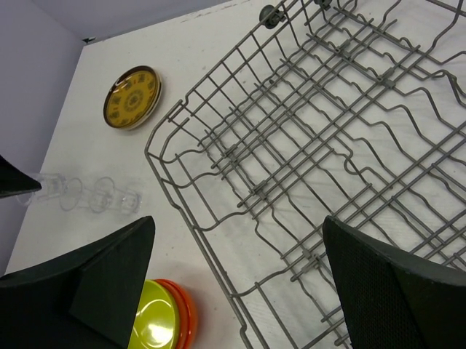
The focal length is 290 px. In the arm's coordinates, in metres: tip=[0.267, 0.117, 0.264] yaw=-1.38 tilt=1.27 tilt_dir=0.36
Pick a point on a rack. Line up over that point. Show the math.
Rack: pixel (306, 145)
Where the gripper would land: (329, 254)
Gap right in the picture ≈ -0.016 m
Gap up in the picture ≈ 0.152 m
Picture right, in the arm's axes = (cos(yaw), sin(yaw)) = (cos(-1.38), sin(-1.38)) = (0.190, -0.982)
Picture up, in the arm's axes = (-sin(yaw), cos(yaw)) = (0.982, 0.190)
Move = gap right × picture right + gap up × picture up = -0.016 × (0.190, -0.982) + 0.152 × (0.982, 0.190) = (0.146, 0.045) m
New position = tip + move = (0.267, 0.117) + (0.146, 0.045) = (0.413, 0.162) m
Distance to move = √(0.146² + 0.045²) = 0.153 m
Lined up already (within 0.02 m)? 0.153 ≥ 0.02, so no
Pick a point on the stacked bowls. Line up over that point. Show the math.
Stacked bowls: pixel (156, 323)
Where the gripper would land: (329, 254)
Gap right in the picture ≈ -0.228 m
Gap up in the picture ≈ -0.086 m
Picture right, in the arm's axes = (cos(yaw), sin(yaw)) = (cos(-1.38), sin(-1.38)) = (0.190, -0.982)
Picture up, in the arm's axes = (-sin(yaw), cos(yaw)) = (0.982, 0.190)
Move = gap right × picture right + gap up × picture up = -0.228 × (0.190, -0.982) + (-0.086) × (0.982, 0.190) = (-0.128, 0.208) m
New position = tip + move = (0.267, 0.117) + (-0.128, 0.208) = (0.139, 0.325) m
Distance to move = √((-0.128)² + 0.208²) = 0.244 m
Lined up already (within 0.02 m)? 0.244 ≥ 0.02, so no
